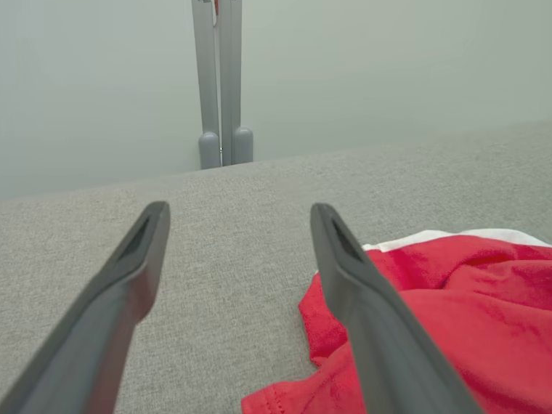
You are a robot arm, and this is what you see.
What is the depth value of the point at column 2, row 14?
Close to 42.3 cm.

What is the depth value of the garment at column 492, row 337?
Close to 17.8 cm.

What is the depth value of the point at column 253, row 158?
Close to 72.9 cm.

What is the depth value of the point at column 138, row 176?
Close to 66.0 cm.

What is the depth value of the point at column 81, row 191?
Close to 33.1 cm.

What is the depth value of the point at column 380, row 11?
Close to 63.6 cm.

